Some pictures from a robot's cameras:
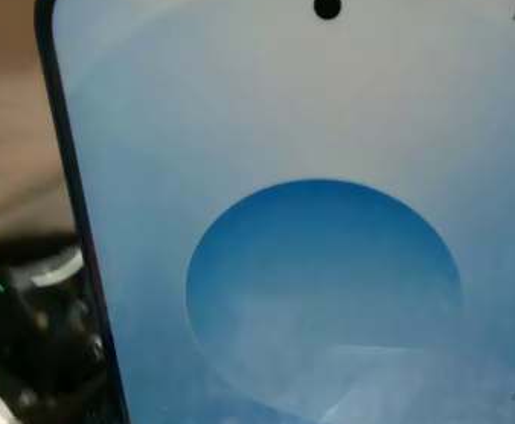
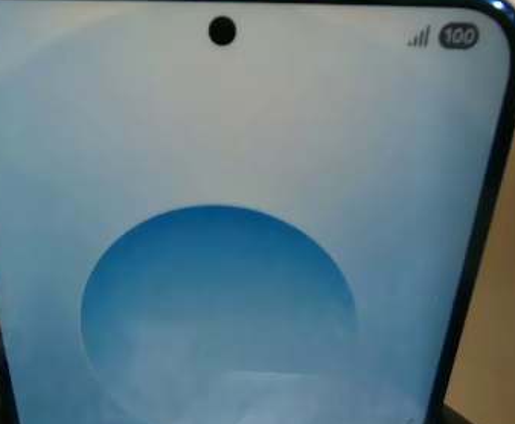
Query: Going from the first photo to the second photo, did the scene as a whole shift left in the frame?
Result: Yes.
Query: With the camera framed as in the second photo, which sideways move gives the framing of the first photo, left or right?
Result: Left.
